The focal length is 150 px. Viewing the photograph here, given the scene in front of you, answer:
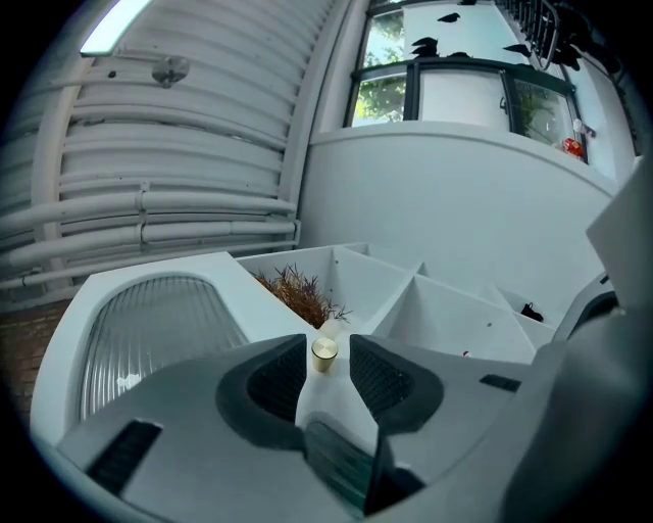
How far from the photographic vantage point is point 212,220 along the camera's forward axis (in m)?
1.00

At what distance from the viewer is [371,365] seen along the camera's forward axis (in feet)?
0.23

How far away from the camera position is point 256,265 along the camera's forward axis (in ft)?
1.20

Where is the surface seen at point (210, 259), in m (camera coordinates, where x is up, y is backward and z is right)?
(-0.002, -0.225, -0.201)

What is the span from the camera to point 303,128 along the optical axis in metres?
1.15

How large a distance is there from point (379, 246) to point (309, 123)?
133.5cm

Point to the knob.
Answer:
(324, 352)

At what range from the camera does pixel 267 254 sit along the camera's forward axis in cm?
39.6

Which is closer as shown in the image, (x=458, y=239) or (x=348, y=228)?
(x=458, y=239)

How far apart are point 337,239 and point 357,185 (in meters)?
0.42

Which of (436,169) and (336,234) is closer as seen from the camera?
(436,169)

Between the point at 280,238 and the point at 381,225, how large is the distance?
770 mm

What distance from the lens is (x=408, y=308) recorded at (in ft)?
1.47

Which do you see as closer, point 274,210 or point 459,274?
point 459,274

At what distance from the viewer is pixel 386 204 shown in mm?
895

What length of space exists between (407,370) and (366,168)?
113.6 cm

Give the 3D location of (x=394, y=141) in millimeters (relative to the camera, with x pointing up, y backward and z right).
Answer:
(749, -798, 417)

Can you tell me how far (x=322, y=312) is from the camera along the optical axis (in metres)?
0.35
